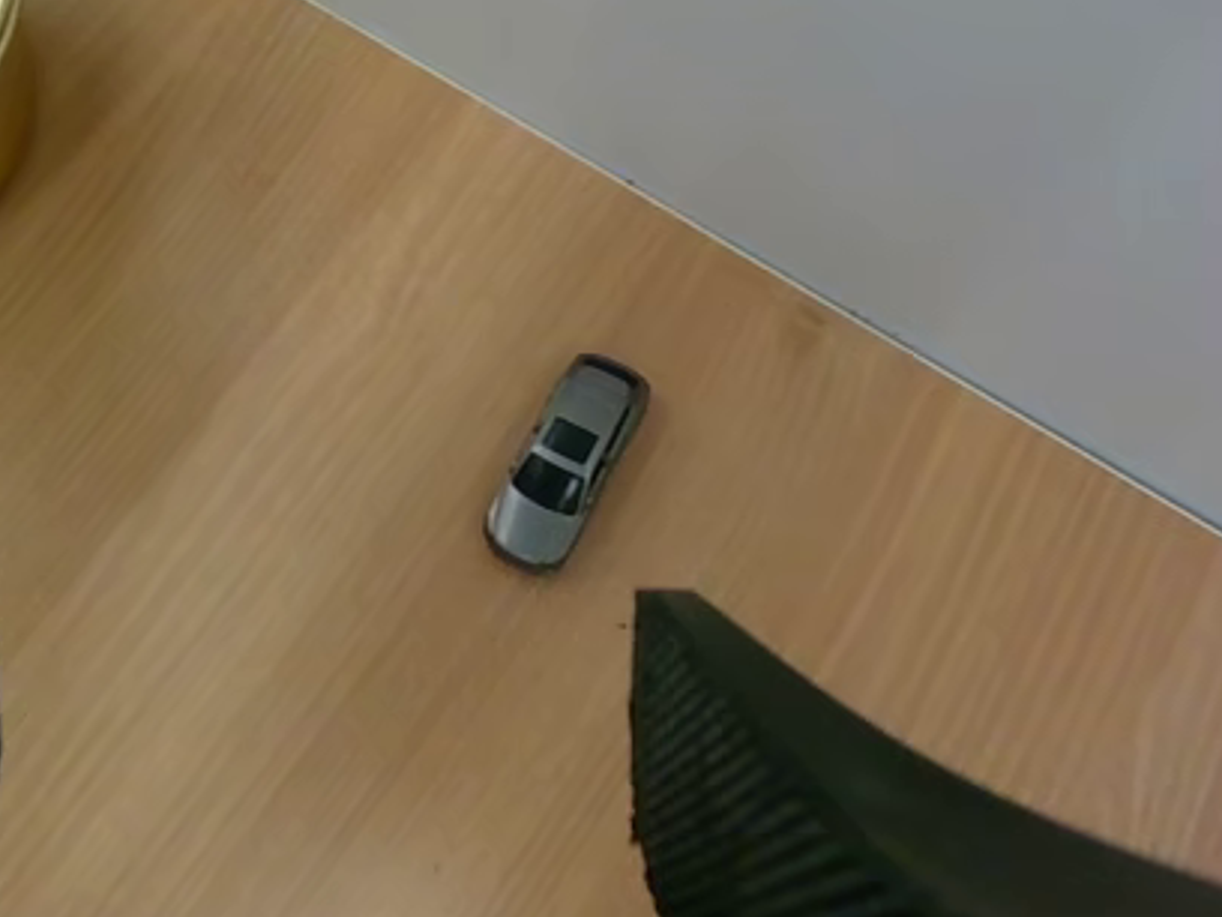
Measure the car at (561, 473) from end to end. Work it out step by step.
Real size ≈ 6.4 cm
Edge pixels: (515, 561), (619, 365)
Size in the image = sqrt((619 - 515)^2 + (561 - 365)^2) = 222 px
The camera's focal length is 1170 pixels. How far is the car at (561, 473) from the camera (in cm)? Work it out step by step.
Distance = focal length * real size / size in the image = 1170 * 6.4 / 222 = 33.7 cm
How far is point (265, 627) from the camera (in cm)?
33.7
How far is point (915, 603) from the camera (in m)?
0.331
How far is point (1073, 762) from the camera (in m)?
0.314
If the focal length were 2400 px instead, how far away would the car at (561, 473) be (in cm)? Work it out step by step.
Distance = focal length * real size / size in the image = 2400 * 6.4 / 222 = 69.2 cm
